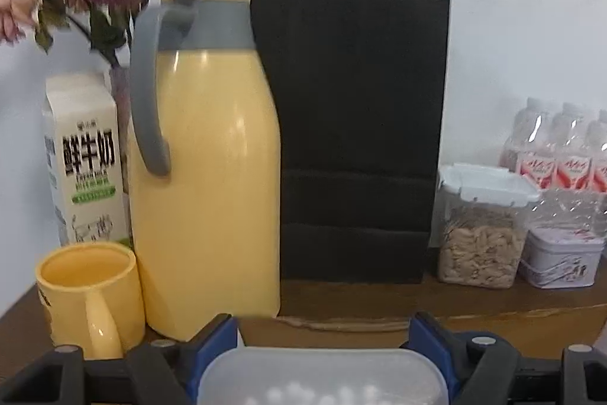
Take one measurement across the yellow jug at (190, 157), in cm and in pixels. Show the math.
True span: about 13.0 cm
Opposite edges: (128, 157), (280, 157)
Apparent span = 280 - 128 = 152 px
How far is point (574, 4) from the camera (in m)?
0.520
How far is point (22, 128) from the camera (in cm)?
56.8
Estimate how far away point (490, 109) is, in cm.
57.5
